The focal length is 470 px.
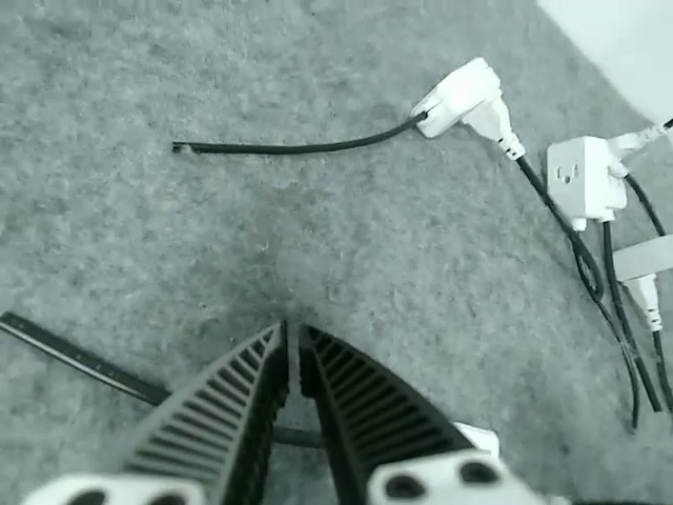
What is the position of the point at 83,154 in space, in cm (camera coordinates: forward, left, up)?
(15.9, 8.4, 3.3)

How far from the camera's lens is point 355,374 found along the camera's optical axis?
0.097 m

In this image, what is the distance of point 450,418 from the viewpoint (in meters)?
0.214

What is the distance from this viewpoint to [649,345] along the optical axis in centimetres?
32.8

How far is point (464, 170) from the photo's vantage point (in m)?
0.270

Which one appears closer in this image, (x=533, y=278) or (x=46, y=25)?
(x=46, y=25)

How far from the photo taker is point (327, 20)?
0.793 ft

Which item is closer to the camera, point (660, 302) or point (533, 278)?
point (533, 278)

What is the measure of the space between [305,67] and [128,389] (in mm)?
159

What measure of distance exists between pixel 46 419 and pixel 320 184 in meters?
0.132

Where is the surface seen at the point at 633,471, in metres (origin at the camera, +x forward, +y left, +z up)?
(0.278, -0.176, -0.128)

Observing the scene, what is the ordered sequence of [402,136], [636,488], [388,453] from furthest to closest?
[636,488], [402,136], [388,453]

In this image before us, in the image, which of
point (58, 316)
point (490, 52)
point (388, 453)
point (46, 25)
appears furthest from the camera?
point (490, 52)

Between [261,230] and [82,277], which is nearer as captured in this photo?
[82,277]

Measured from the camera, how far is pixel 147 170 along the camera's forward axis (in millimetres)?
169

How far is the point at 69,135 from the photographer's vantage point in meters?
0.158

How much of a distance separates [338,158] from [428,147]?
0.211ft

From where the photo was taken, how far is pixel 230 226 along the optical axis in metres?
0.181

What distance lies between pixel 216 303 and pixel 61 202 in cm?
5.9

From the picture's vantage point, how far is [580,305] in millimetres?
296

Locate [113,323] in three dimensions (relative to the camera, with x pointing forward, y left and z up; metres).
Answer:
(0.149, 0.069, -0.022)

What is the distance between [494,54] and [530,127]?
0.184 ft
